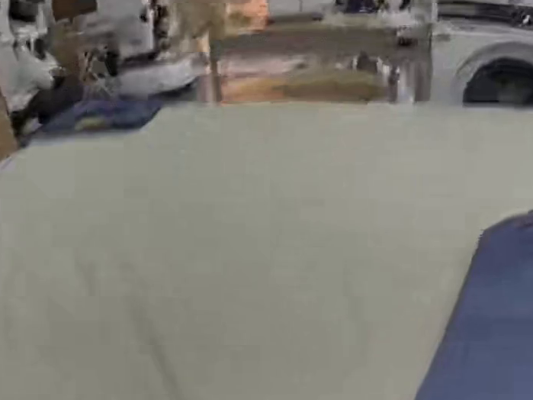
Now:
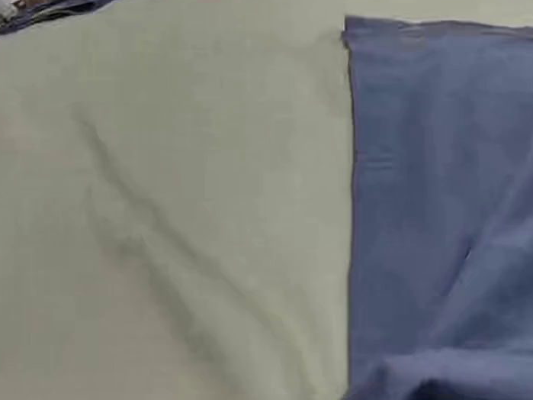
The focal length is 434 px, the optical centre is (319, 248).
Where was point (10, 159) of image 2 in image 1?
[78, 350]
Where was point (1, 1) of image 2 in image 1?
[38, 67]
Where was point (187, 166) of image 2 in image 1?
out of view
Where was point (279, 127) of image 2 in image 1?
[317, 364]
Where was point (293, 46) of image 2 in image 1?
[326, 240]
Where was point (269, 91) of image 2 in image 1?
[307, 312]
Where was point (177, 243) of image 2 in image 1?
out of view
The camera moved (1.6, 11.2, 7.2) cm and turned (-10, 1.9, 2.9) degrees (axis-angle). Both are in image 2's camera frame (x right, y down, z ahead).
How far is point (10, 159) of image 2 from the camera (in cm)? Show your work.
Match in image 1: (78, 350)
Lens distortion: too large to triangulate
Depth by eye: about 28.1 cm
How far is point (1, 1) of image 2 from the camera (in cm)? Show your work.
Match in image 1: (38, 67)
Lens distortion: too large to triangulate
Depth by eye: about 245.8 cm
